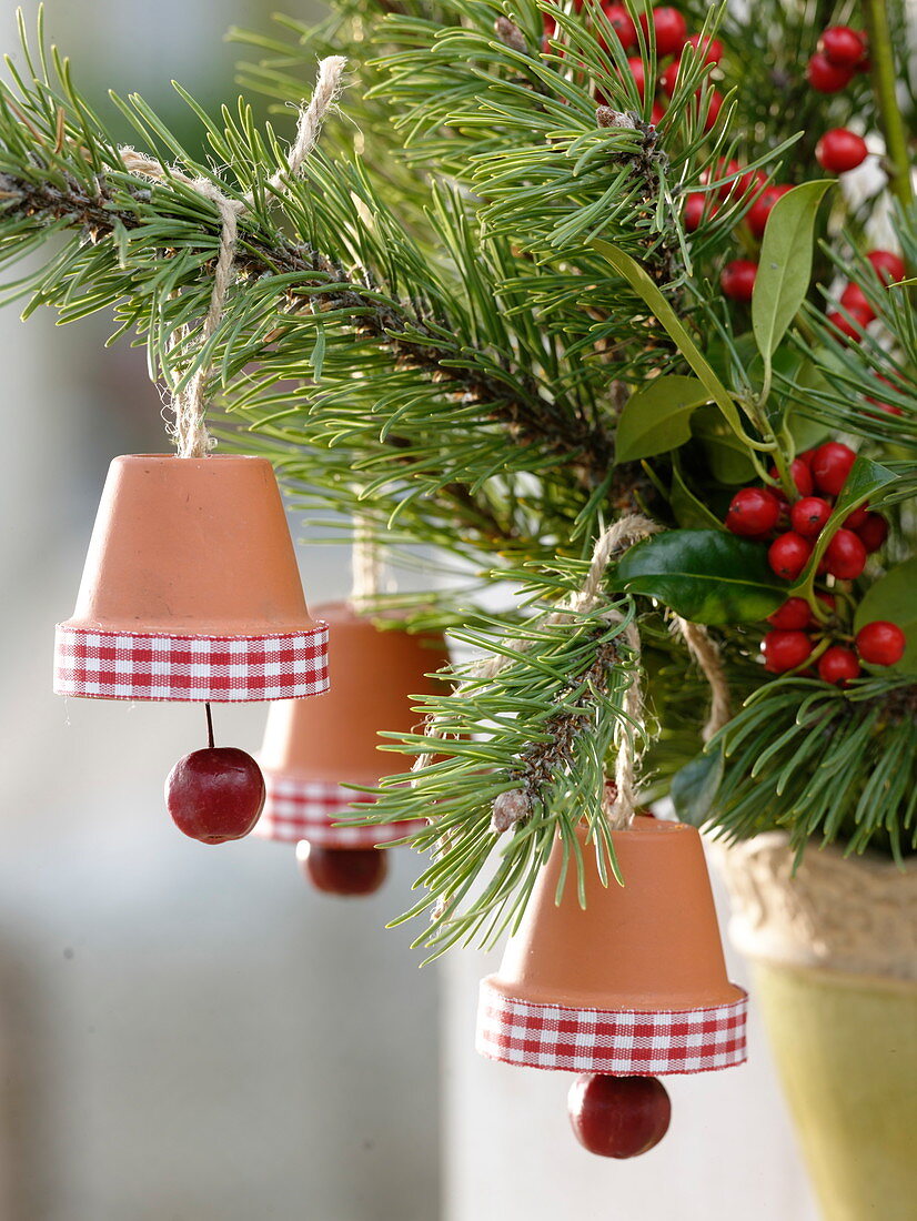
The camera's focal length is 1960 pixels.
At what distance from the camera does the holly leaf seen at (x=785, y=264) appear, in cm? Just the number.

36.1

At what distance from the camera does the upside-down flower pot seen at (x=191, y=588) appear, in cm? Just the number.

35.1

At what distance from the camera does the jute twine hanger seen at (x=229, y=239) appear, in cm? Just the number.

34.6

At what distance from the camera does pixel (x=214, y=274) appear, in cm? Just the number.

35.3

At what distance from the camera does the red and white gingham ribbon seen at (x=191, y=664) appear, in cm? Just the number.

34.1

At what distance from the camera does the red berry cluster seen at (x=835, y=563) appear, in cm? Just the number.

37.9

